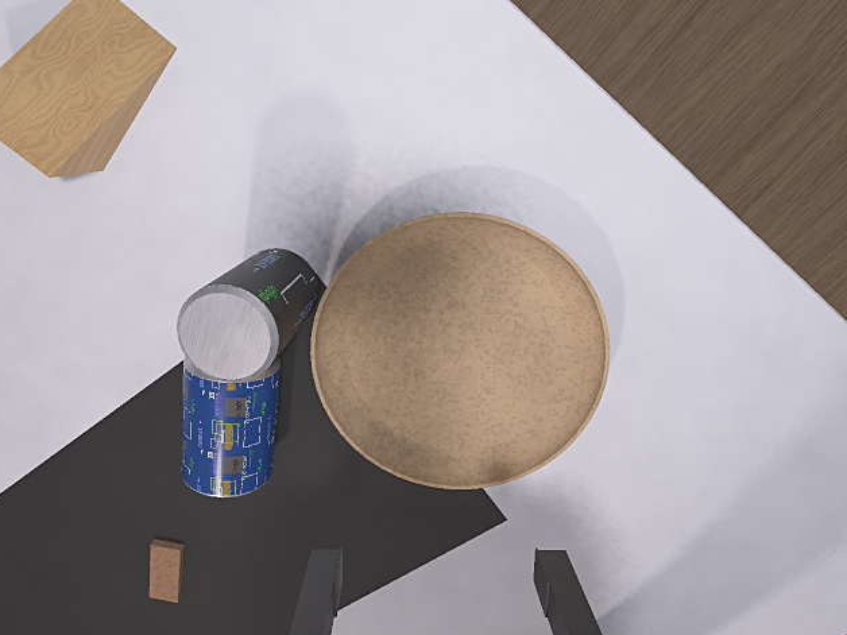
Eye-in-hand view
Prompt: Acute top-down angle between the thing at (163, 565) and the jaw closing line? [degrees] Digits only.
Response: 81

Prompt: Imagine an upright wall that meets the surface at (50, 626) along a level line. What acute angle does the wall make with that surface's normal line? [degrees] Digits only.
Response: 0

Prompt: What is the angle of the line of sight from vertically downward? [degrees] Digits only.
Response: 18

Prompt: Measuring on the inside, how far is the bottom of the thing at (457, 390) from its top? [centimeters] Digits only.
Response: 2.5

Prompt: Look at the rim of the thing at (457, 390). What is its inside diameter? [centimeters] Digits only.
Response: 22.7

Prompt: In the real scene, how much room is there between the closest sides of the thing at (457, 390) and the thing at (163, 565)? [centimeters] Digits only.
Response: 22.5

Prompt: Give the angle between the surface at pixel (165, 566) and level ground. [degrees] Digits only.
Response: 0

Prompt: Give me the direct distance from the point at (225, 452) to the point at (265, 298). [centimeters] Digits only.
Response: 15.2

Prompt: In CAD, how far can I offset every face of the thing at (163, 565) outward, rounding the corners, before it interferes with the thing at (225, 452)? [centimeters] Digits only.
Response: 12.0

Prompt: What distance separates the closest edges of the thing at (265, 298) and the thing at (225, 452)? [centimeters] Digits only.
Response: 1.9

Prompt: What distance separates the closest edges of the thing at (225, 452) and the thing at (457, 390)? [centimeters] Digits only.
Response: 2.6

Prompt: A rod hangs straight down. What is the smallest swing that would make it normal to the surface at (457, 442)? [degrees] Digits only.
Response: 1

